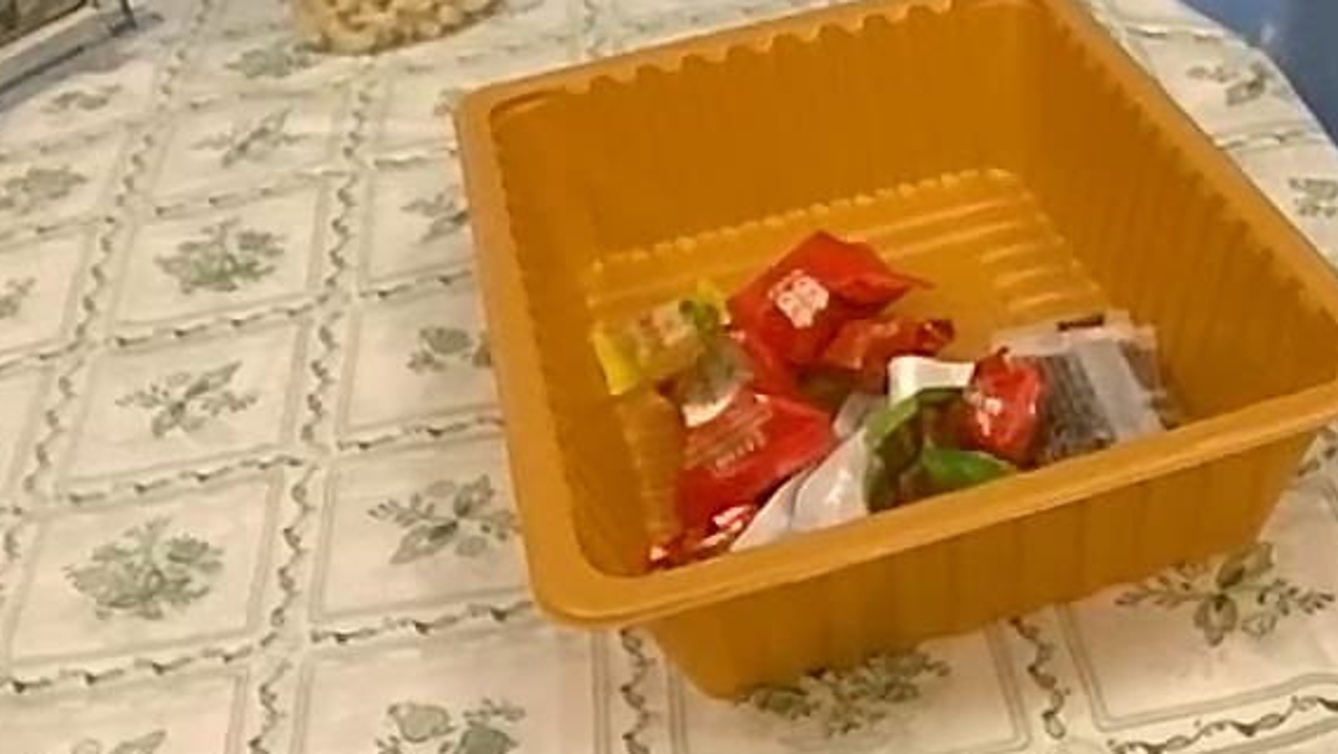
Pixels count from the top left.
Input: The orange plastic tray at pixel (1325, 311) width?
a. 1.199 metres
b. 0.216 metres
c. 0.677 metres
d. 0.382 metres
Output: b
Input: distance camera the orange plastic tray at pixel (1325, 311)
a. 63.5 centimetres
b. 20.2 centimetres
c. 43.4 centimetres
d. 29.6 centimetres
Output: c
